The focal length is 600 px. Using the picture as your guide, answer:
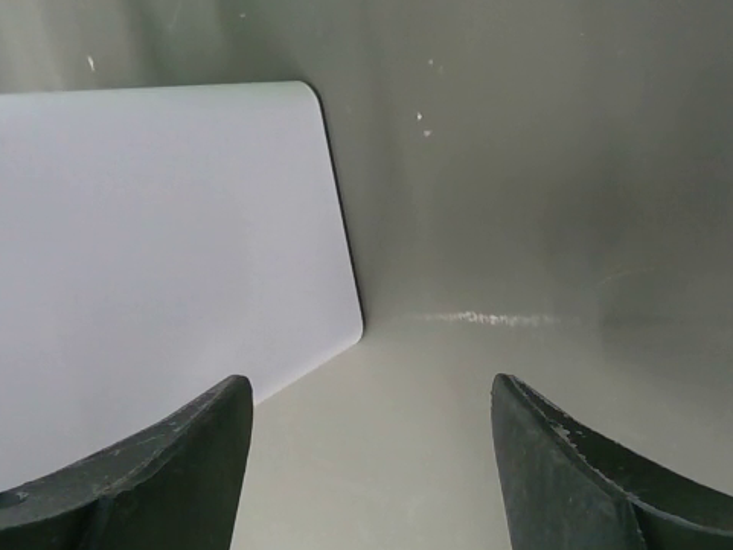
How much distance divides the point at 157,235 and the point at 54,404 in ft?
0.147

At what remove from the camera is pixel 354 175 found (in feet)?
0.638

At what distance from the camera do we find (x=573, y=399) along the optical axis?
6.54 inches

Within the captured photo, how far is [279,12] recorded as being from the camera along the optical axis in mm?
195

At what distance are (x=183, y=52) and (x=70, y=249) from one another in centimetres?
12.8

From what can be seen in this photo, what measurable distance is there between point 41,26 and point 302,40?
17.5cm

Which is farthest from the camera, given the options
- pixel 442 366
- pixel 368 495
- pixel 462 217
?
pixel 368 495

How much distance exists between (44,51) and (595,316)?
28.7cm

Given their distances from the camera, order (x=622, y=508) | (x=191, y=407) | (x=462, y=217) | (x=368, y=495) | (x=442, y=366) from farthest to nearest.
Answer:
(x=368, y=495) > (x=442, y=366) > (x=462, y=217) > (x=191, y=407) > (x=622, y=508)

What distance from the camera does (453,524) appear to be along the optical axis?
8.40 inches

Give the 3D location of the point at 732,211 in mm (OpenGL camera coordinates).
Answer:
(80, 14, -127)

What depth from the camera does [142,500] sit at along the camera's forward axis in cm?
8.0

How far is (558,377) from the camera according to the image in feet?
0.548

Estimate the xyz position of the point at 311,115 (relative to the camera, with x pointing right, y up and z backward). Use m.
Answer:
(-0.017, 0.050, -0.190)

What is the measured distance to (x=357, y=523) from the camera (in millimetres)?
251

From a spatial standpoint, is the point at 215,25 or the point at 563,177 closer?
the point at 563,177

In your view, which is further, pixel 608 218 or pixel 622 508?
pixel 608 218

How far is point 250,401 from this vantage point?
5.73 inches

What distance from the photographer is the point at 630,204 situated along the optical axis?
0.141m

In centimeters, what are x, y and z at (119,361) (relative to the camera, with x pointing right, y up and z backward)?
(-5.7, -2.0, -13.8)

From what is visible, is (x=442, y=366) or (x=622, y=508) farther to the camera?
(x=442, y=366)

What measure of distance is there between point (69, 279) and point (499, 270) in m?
0.109

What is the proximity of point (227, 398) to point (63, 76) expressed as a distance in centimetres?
24.1
